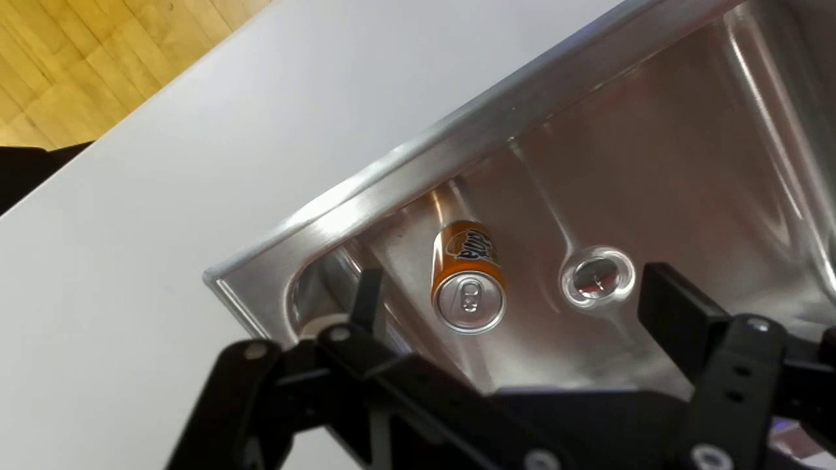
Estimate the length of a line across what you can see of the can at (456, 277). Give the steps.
True size ≈ 5.1 cm
Opposite edges: (432, 277), (501, 277)
Apparent size = 501 - 432 = 69 px
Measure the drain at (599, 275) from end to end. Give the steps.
True size ≈ 6.9 cm
Opposite edges: (562, 287), (633, 266)
Apparent size = √((633 - 562)² + (287 - 266)²) = 74 px
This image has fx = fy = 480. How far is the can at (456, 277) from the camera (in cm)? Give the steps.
Depth = focal length · true size / apparent size = 480 · 5.1 / 69 = 35.5 cm
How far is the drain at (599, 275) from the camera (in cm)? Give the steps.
Depth = focal length · true size / apparent size = 480 · 6.9 / 74 = 44.8 cm
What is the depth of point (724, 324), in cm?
11.9
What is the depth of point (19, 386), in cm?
39.1
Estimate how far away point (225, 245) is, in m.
0.335
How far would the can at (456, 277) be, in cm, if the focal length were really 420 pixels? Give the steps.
Depth = focal length · true size / apparent size = 420 · 5.1 / 69 = 31.0 cm
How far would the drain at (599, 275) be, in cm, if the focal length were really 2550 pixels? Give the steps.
Depth = focal length · true size / apparent size = 2550 · 6.9 / 74 = 237.8 cm
